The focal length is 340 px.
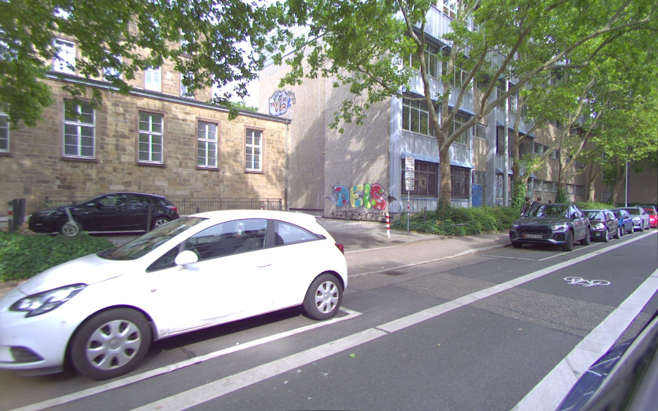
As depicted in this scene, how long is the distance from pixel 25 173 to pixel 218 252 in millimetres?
18327

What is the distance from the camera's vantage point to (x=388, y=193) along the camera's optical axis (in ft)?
65.5

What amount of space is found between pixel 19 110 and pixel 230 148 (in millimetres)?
13197

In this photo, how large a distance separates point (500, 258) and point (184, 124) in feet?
65.7

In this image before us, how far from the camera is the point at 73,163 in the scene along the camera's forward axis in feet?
60.7

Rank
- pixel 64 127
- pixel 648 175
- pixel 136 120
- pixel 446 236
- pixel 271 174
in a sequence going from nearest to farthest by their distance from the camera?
pixel 446 236
pixel 64 127
pixel 136 120
pixel 271 174
pixel 648 175

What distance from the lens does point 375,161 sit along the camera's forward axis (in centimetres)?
2064

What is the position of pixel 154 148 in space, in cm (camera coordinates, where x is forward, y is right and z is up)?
(2161, -1082, 327)

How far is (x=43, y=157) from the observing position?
17677 millimetres

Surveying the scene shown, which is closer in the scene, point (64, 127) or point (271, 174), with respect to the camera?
point (64, 127)

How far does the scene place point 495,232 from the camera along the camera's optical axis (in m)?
16.5

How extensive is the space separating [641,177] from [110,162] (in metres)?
63.5

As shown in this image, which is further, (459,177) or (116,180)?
(459,177)

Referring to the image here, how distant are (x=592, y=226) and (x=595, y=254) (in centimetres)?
410

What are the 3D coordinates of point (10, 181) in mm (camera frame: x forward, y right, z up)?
(16850, -15562, 957)

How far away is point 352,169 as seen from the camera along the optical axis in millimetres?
22142

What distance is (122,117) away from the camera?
65.6ft

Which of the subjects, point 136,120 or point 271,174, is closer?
point 136,120

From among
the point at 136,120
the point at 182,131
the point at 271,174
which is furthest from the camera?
the point at 271,174

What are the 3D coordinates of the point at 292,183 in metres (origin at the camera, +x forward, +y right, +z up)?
(27.45, -2.60, 1.38)

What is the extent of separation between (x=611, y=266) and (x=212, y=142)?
22168 millimetres

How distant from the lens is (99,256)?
13.0ft

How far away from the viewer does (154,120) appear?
70.3 ft
